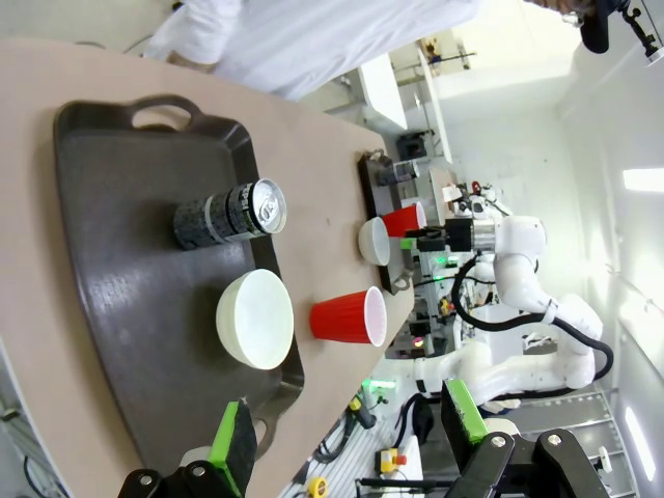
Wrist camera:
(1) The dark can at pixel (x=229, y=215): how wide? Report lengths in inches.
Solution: 1.9 inches
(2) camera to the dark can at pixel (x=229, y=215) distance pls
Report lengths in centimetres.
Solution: 33.2 centimetres
